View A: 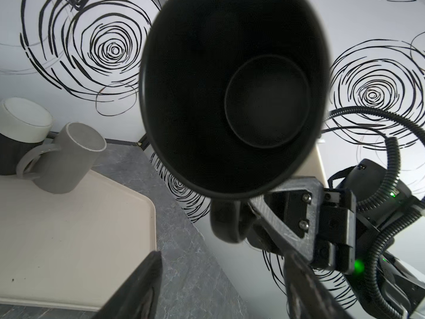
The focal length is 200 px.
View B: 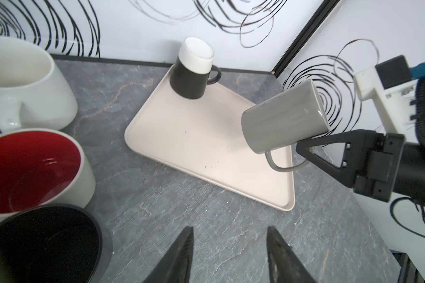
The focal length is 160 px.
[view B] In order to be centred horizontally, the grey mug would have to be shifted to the left.
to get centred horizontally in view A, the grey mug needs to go right.
